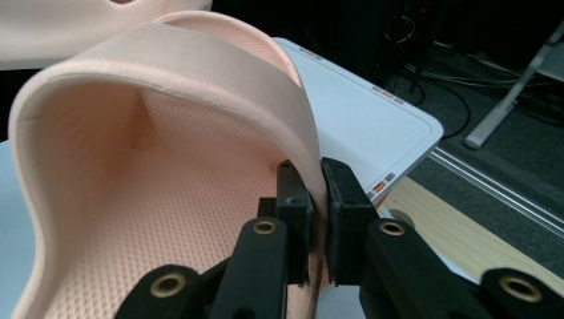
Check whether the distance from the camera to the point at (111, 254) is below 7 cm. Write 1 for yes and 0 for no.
0
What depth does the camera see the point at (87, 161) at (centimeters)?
12.2 cm
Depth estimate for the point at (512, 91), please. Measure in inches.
56.0 in
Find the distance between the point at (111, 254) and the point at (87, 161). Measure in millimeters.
42 mm
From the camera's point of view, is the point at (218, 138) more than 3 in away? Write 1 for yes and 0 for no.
1
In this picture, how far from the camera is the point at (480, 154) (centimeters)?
135.0 cm
